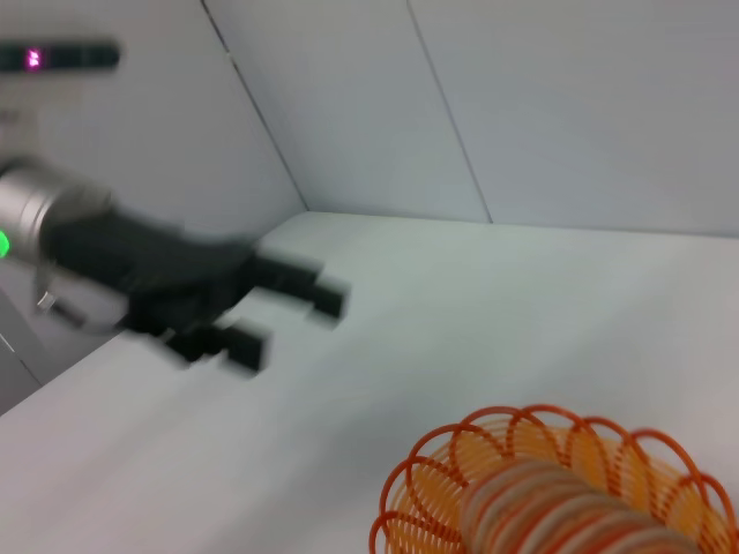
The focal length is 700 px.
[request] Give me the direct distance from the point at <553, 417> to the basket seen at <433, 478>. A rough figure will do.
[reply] 10 centimeters
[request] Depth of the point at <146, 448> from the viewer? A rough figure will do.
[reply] 60 centimeters
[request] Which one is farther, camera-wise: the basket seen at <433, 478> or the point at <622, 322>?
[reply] the point at <622, 322>
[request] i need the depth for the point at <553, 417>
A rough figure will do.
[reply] 42 centimeters
